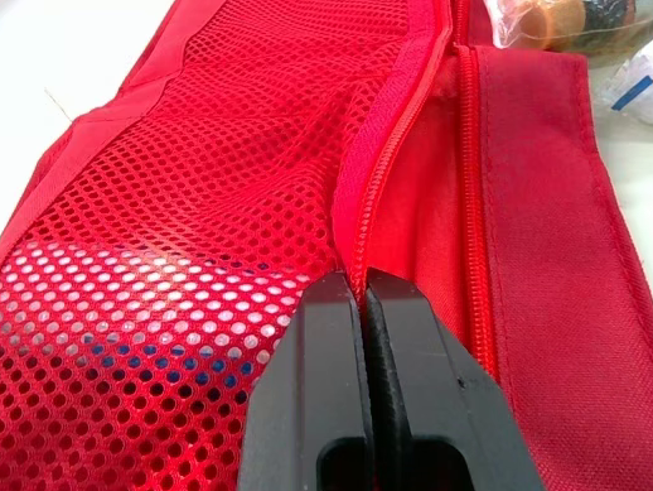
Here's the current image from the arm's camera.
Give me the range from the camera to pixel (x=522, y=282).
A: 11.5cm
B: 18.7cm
A
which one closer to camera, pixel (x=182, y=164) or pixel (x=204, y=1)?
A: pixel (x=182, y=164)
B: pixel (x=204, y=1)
A
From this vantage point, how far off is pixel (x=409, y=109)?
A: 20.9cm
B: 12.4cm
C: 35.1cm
B
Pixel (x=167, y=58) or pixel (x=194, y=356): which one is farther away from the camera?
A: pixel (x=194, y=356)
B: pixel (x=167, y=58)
B
